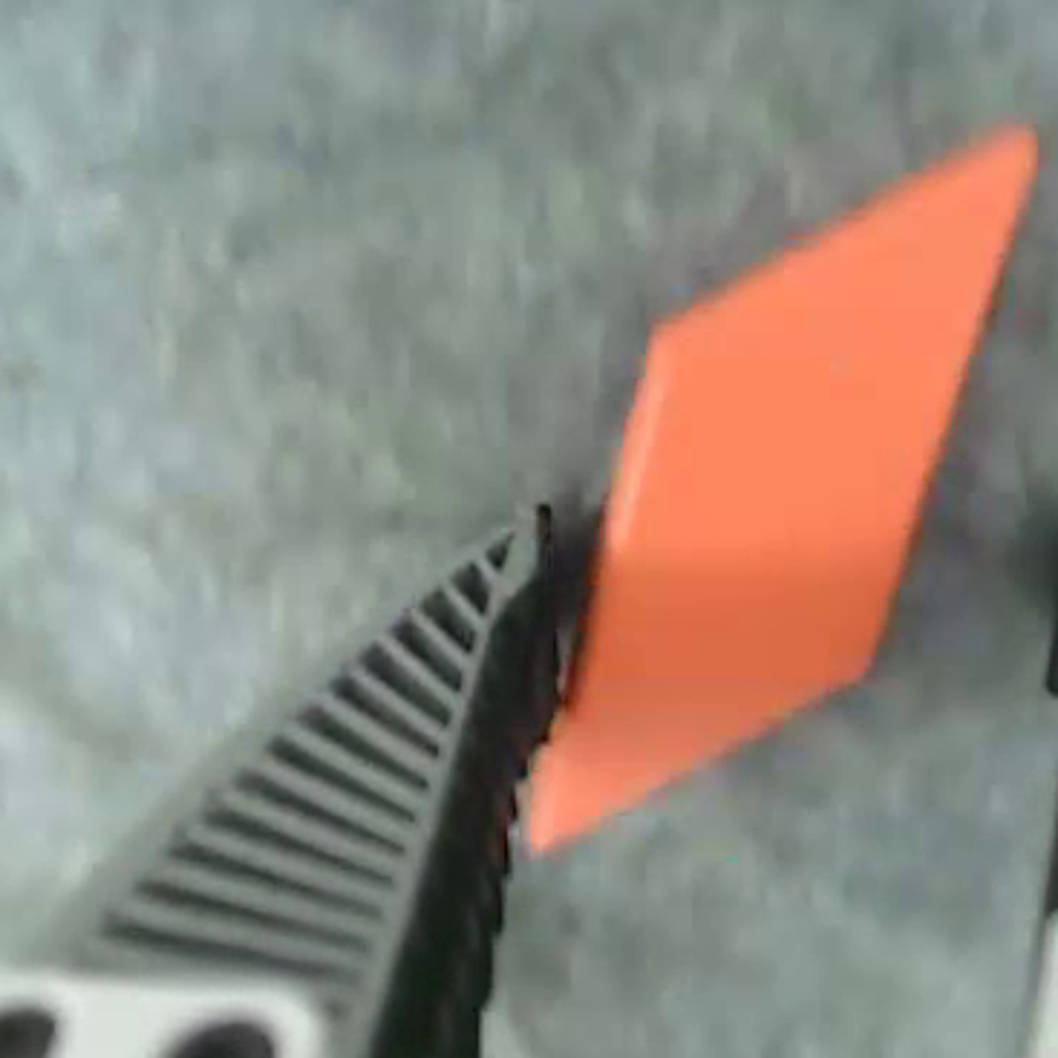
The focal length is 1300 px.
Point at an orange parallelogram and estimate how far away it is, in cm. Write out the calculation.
Pixel: (791, 413)
Opposite edges: (625, 437), (912, 533)
Apparent size = sqrt((912 - 625)^2 + (533 - 437)^2) = 303 px
Real size: about 2.7 cm
Depth = focal length * real size / apparent size = 1300 * 2.7 / 303 = 11.6 cm
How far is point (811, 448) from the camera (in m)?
0.11
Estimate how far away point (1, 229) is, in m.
0.12
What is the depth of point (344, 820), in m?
0.09
